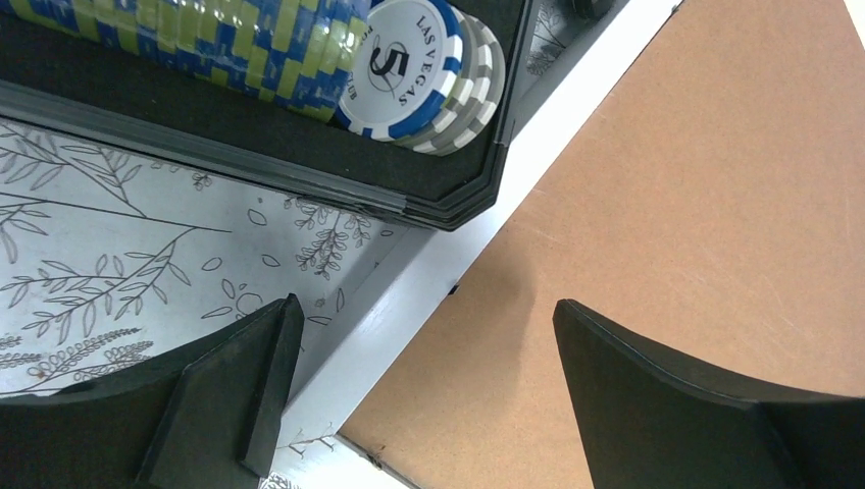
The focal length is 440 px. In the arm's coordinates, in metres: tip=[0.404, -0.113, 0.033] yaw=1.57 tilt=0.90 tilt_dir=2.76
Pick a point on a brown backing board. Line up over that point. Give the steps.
Brown backing board: at (685, 224)
Going straight down, the gripper lands at: (428, 304)
Offset right in the image ≈ 0.125 m
Offset up in the image ≈ 0.027 m
Image right, in the arm's axes = (cos(yaw), sin(yaw)) = (cos(1.57), sin(1.57)) = (0.001, 1.000)
Image up, in the arm's axes = (-sin(yaw), cos(yaw)) = (-1.000, 0.001)
Move = offset right × image right + offset up × image up = 0.125 × (0.001, 1.000) + 0.027 × (-1.000, 0.001) = (-0.027, 0.125) m
New position = tip + move = (0.404, -0.113) + (-0.027, 0.125) = (0.377, 0.012) m
Distance to move = √((-0.027)² + 0.125²) = 0.128 m
Lined up to begin with (within 0.02 m)? 0.128 ≥ 0.02, so no
